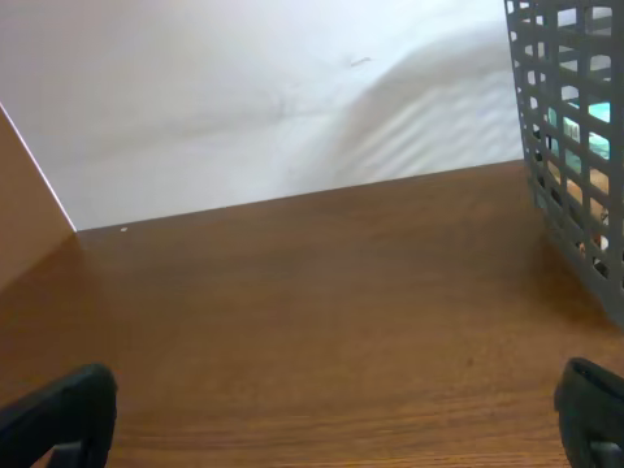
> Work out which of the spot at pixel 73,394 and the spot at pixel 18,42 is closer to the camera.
The spot at pixel 73,394 is nearer the lens.
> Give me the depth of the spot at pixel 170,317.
About 45.2 centimetres.
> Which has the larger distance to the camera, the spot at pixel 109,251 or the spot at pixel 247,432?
The spot at pixel 109,251 lies farther out.
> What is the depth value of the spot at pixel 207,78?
Approximately 58.6 centimetres.
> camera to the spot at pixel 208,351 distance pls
About 38.8 centimetres from the camera.
